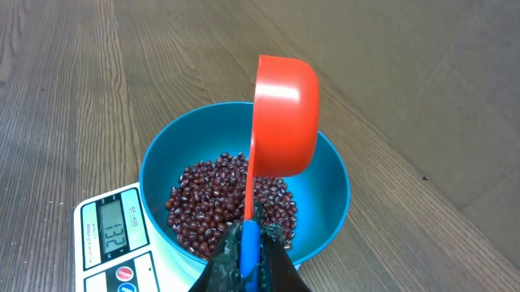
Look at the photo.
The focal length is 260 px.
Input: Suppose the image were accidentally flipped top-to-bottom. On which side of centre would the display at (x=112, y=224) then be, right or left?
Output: left
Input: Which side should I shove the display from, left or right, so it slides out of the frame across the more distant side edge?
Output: left
